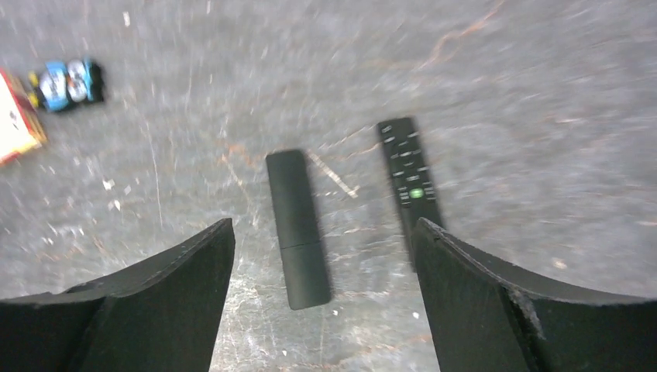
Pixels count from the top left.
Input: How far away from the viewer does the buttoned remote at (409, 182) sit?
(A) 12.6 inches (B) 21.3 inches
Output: (A)
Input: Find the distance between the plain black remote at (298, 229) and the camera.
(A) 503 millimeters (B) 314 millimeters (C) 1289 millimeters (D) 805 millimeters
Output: (B)
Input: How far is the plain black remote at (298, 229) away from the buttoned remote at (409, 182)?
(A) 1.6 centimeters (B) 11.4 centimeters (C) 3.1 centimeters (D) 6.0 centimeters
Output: (B)
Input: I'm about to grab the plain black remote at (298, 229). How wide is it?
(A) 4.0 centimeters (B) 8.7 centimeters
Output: (A)
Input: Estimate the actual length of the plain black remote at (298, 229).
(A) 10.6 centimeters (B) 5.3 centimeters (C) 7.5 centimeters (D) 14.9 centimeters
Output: (D)
